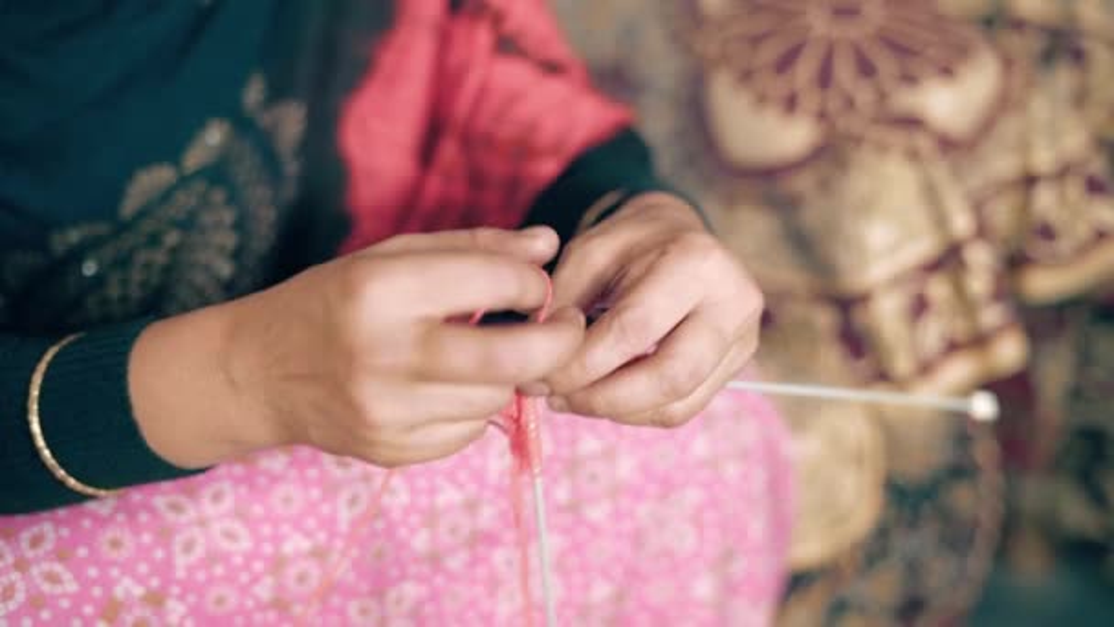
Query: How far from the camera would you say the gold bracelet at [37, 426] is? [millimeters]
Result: 447
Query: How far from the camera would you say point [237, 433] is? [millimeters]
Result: 433
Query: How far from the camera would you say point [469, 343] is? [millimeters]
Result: 374
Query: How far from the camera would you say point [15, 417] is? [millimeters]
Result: 447
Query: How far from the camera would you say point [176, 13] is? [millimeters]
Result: 532
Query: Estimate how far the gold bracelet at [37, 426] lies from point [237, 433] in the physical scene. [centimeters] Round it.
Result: 7
